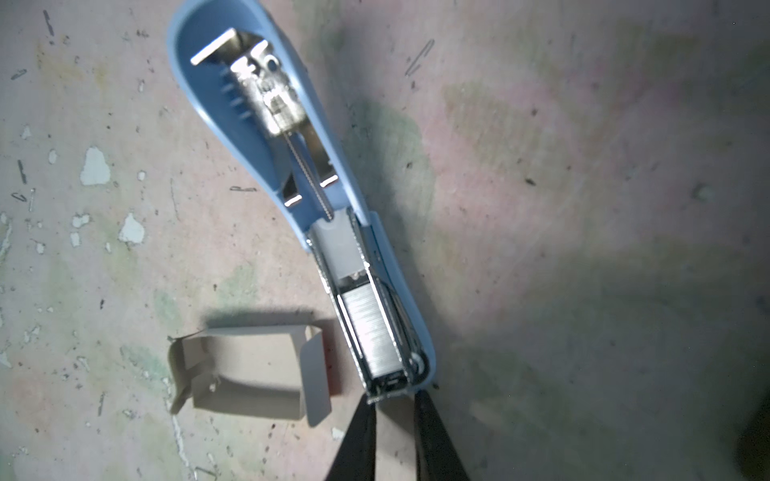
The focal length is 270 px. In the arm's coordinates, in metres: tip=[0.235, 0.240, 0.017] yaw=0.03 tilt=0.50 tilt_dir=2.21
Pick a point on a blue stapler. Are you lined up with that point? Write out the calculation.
Blue stapler: at (236, 64)
Going straight down, the gripper lands at: (393, 397)
Offset right in the image: about -0.026 m
Offset up in the image: about 0.095 m
Image right, in the arm's axes = (cos(yaw), sin(yaw)) = (cos(0.03), sin(0.03)) = (1.000, 0.030)
Image up, in the arm's axes = (-sin(yaw), cos(yaw)) = (-0.030, 1.000)
Move = offset right * image right + offset up * image up = -0.026 * (1.000, 0.030) + 0.095 * (-0.030, 1.000) = (-0.029, 0.094) m
Goal = tip + move = (0.235, 0.240) + (-0.029, 0.094) = (0.206, 0.334) m
Distance to move = sqrt((-0.029)^2 + 0.094^2) = 0.098 m
Lined up (within 0.02 m)? 0.098 >= 0.02, so no
